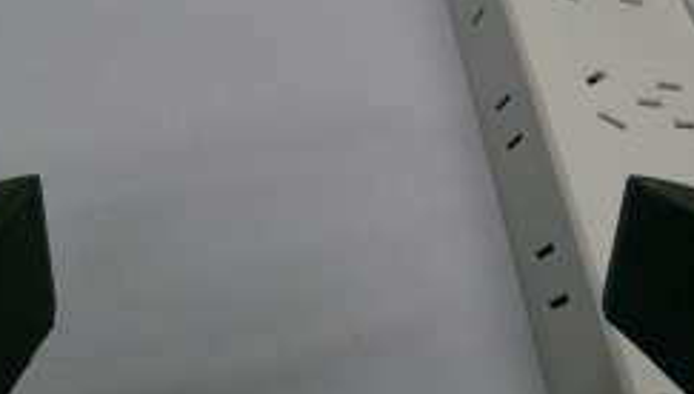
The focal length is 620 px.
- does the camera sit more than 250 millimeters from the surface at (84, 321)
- no
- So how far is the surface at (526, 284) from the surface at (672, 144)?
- 53 millimeters
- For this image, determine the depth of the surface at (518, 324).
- 159 millimeters
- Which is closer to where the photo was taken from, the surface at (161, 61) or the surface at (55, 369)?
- the surface at (55, 369)
